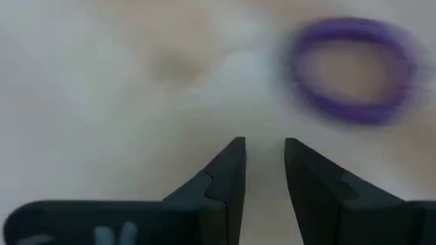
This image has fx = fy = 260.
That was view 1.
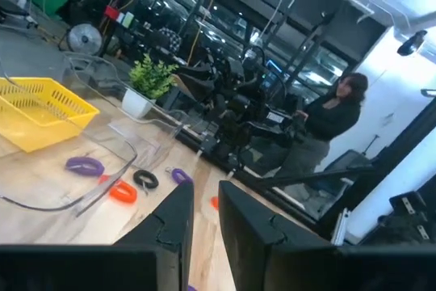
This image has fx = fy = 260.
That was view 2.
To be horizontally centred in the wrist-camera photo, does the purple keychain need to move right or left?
Right

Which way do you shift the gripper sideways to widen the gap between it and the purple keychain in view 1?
Left

